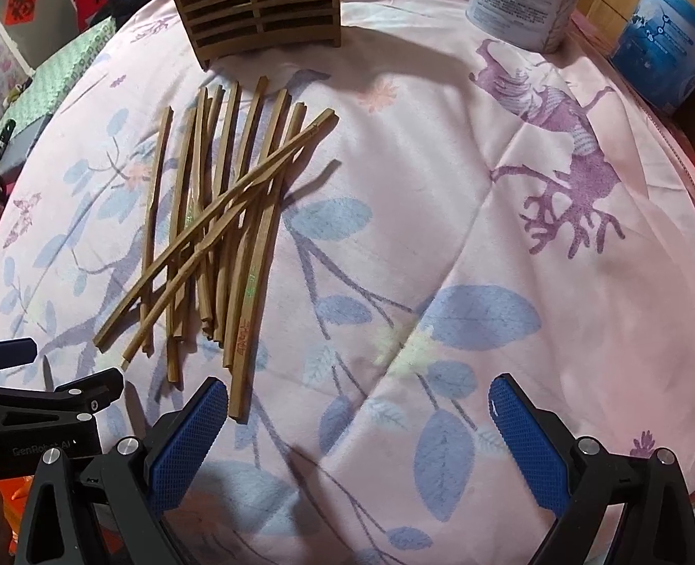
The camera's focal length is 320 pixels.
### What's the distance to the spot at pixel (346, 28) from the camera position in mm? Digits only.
249

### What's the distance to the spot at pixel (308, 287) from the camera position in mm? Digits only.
163

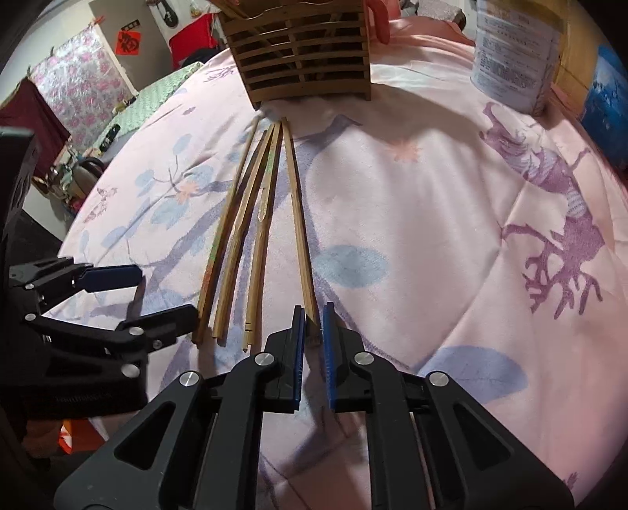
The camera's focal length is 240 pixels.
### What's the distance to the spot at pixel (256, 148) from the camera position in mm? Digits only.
207

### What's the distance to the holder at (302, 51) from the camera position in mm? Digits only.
180

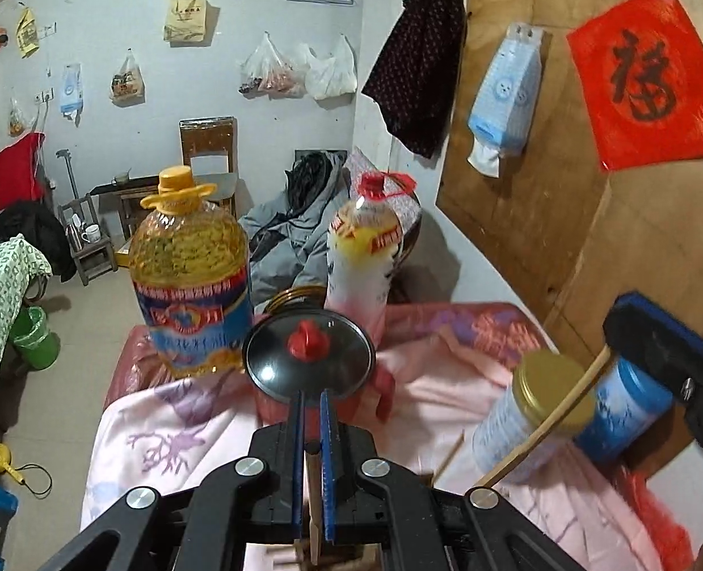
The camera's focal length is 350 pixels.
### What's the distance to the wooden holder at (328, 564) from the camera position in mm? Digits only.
243

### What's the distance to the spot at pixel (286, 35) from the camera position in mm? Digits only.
1754

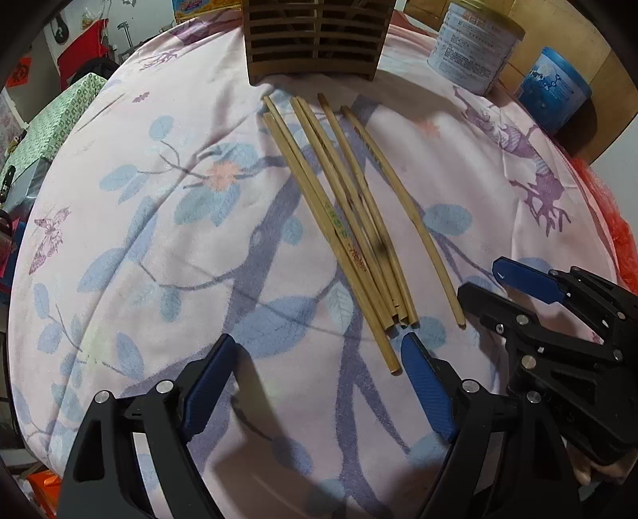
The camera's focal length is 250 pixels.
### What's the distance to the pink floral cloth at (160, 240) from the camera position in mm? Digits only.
131

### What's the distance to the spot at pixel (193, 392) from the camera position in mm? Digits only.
71

